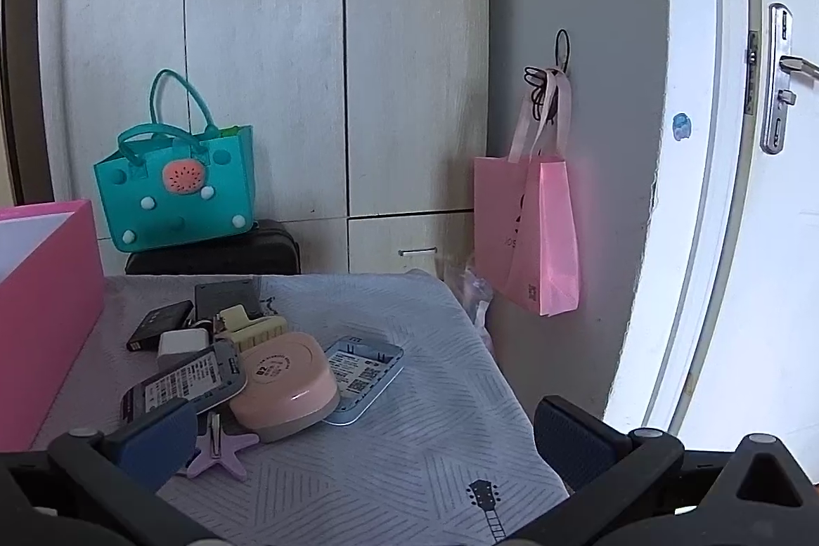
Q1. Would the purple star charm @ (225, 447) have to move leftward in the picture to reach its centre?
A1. No.

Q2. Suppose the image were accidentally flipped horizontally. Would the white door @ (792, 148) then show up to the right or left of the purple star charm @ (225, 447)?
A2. Left.

